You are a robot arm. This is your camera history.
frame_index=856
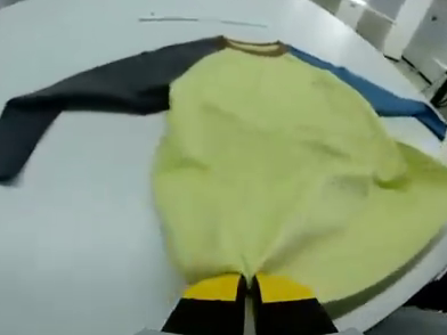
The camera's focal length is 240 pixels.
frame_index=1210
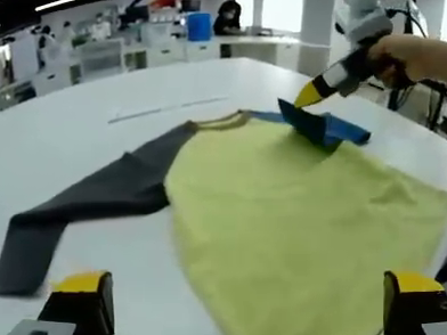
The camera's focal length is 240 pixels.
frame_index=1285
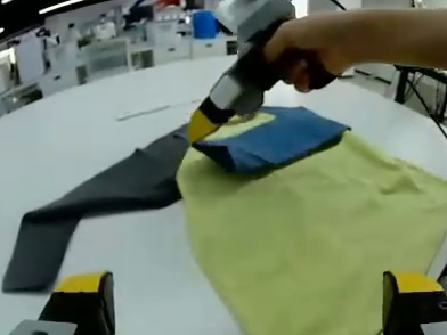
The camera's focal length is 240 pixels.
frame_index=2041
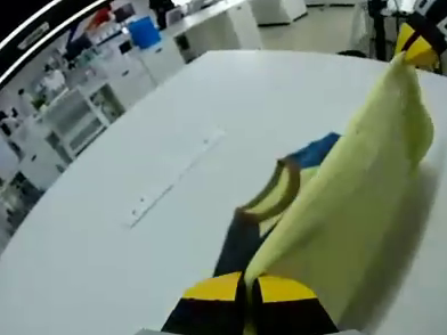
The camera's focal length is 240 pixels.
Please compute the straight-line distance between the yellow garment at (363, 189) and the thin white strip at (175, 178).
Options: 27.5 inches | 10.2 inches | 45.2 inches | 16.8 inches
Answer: 16.8 inches
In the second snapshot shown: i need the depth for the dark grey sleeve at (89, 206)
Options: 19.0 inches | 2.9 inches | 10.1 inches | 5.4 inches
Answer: 10.1 inches
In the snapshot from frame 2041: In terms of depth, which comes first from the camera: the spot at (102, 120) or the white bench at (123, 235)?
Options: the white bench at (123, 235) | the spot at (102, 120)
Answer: the white bench at (123, 235)
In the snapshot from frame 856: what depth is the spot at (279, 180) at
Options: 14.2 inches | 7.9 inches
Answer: 7.9 inches
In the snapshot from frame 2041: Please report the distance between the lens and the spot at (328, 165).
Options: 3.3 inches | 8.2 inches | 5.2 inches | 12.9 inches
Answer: 5.2 inches
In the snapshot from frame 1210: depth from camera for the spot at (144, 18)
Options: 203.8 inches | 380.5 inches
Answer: 203.8 inches
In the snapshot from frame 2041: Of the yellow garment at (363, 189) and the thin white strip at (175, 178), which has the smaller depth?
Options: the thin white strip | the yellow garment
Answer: the yellow garment
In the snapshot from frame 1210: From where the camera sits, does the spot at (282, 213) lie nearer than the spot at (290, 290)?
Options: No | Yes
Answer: No
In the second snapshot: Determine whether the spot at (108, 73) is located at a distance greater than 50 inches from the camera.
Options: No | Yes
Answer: Yes
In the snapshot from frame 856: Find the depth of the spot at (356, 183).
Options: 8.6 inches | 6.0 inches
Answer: 8.6 inches
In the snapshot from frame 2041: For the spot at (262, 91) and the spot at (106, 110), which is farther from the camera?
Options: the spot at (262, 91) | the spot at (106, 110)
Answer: the spot at (106, 110)
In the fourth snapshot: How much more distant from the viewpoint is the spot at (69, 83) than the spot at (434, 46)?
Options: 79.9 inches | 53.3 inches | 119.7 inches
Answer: 119.7 inches
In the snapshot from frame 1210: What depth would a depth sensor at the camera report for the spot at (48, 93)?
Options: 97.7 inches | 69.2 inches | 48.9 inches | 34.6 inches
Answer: 69.2 inches
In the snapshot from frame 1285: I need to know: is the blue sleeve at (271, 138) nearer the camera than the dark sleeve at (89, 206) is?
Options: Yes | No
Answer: No
